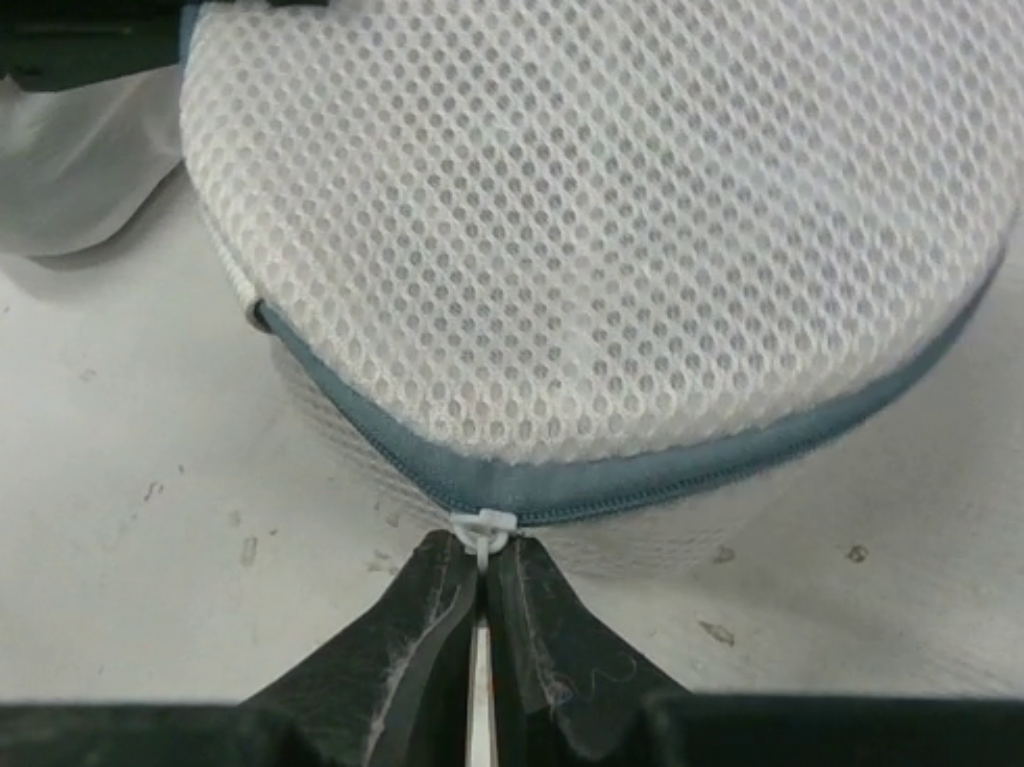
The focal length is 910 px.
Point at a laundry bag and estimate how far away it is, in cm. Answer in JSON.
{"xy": [612, 178], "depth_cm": 15.6}
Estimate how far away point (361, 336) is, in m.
0.151
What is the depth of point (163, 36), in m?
0.178
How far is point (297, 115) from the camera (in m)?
0.164
